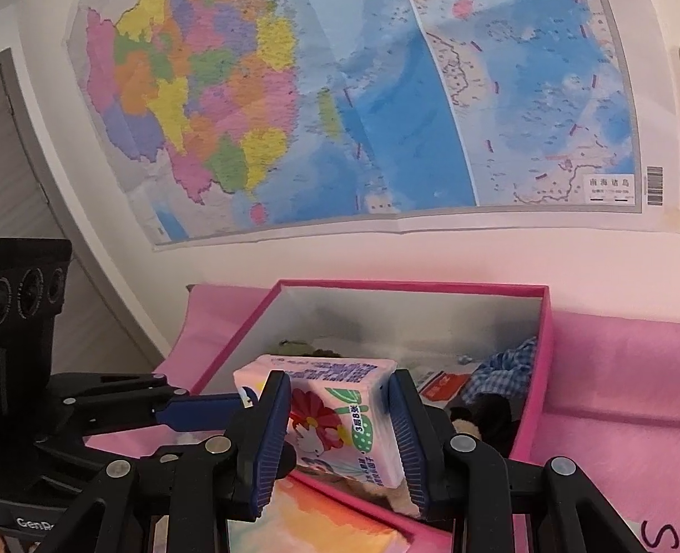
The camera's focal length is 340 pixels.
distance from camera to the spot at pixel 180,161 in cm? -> 45.9 centimeters
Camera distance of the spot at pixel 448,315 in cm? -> 27.9 centimeters
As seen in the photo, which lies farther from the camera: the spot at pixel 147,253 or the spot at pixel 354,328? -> The spot at pixel 147,253
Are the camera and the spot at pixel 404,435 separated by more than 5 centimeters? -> Yes
